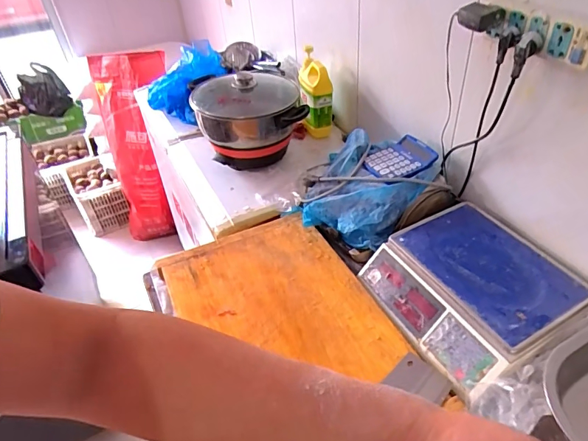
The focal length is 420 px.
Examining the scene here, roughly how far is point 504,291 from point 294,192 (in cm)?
56.7

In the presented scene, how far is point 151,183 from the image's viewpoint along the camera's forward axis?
6.890 feet

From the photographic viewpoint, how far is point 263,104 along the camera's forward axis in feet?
3.837

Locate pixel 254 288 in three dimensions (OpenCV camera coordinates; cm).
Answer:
(-8.1, 14.2, 88.8)

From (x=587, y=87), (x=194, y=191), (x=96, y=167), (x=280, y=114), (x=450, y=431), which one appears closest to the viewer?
(x=450, y=431)

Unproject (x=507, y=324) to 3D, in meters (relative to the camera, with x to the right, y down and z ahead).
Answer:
(0.358, 0.175, 0.684)

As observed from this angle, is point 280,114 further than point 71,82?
No

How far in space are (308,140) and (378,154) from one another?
0.387 metres

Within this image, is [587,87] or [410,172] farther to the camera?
[410,172]

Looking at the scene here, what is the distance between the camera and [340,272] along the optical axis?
889 millimetres

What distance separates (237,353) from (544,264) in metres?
0.689

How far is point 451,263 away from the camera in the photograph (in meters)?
0.794

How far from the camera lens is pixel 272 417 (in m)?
0.311

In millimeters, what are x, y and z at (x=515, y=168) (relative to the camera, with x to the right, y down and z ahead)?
(462, -109, 850)

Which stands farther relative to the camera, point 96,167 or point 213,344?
point 96,167

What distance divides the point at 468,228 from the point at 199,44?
1.224 m

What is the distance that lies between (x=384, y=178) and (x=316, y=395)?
2.269ft

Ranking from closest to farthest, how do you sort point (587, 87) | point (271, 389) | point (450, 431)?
1. point (450, 431)
2. point (271, 389)
3. point (587, 87)

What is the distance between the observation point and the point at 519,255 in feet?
2.650

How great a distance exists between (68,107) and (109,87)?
2.711 ft

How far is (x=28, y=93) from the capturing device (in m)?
2.503

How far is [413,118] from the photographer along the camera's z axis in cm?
133.6

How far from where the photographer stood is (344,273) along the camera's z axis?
89.0 centimetres
